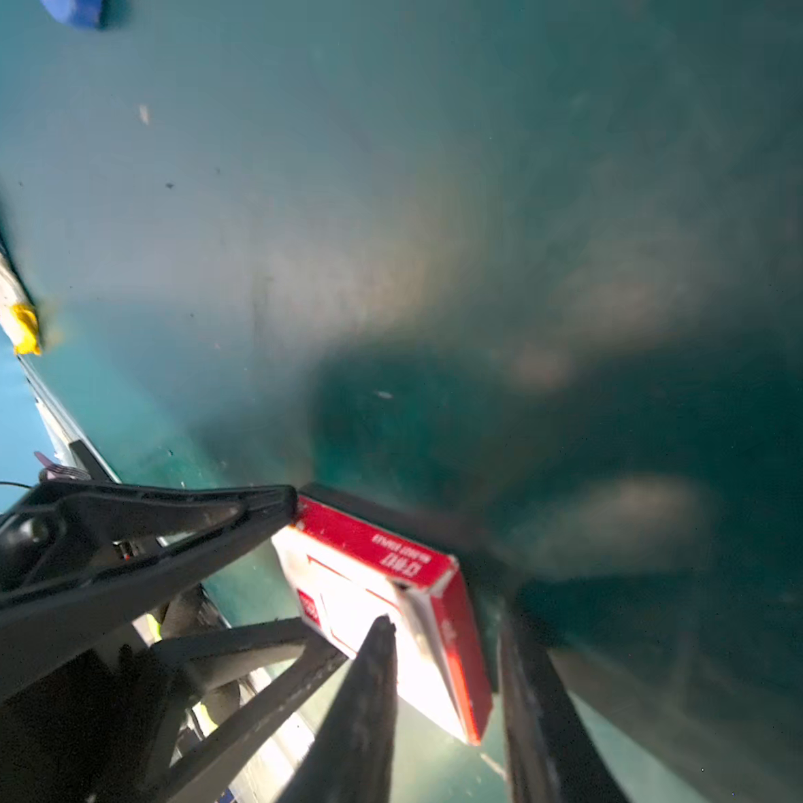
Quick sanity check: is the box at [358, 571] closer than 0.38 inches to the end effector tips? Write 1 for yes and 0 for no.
0

